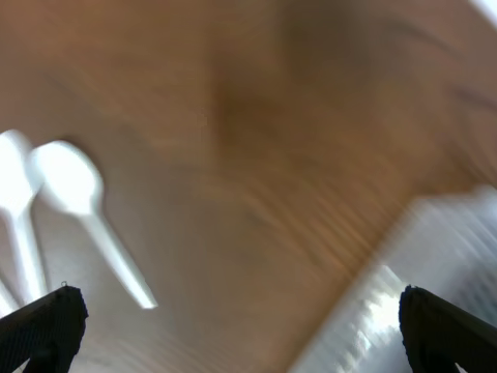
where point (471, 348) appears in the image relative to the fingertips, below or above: Below.
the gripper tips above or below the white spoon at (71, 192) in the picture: Below.
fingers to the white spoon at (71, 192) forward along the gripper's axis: 18.9 centimeters.
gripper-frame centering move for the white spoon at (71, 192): Left: 14.5 centimeters, then down: 6.0 centimeters.
